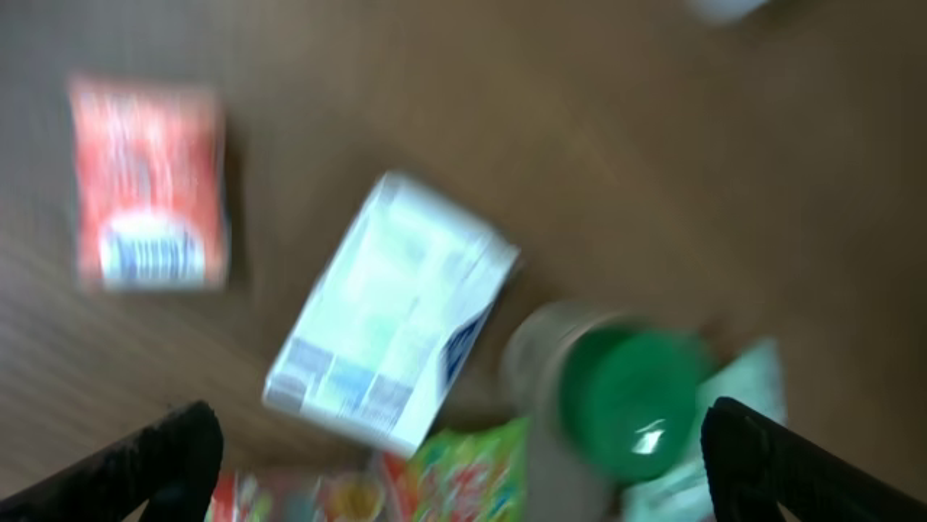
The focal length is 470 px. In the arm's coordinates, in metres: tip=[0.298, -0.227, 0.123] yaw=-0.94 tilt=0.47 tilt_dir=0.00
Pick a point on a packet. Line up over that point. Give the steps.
Packet: pixel (152, 241)
Going straight down, the gripper lands at: (388, 320)
Offset right in the picture ≈ -0.087 m
Offset up in the picture ≈ 0.034 m
Picture right, in the arm's axes = (cos(yaw), sin(yaw)) = (cos(-0.94), sin(-0.94)) = (0.590, -0.808)
Picture up, in the arm's axes = (-sin(yaw), cos(yaw)) = (0.808, 0.590)
Move = offset right * picture right + offset up * picture up = -0.087 * (0.590, -0.808) + 0.034 * (0.808, 0.590) = (-0.024, 0.090) m
New position = tip + move = (0.298, -0.227) + (-0.024, 0.090) = (0.274, -0.137) m
Distance to move = sqrt((-0.024)^2 + 0.090^2) = 0.093 m
Lined up before moving (within 0.02 m)? 0.093 >= 0.02, so no
